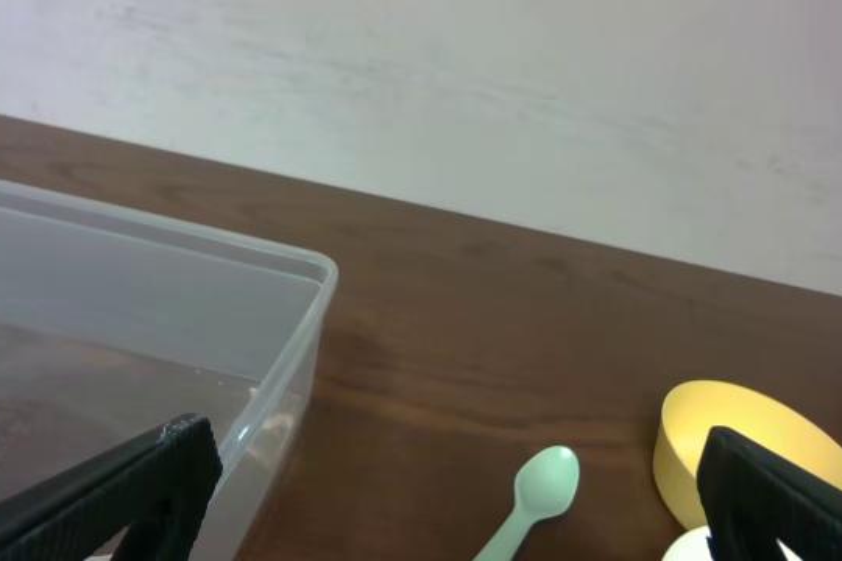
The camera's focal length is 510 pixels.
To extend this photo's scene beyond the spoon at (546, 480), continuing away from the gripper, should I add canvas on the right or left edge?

right

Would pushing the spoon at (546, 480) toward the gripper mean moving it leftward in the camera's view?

yes

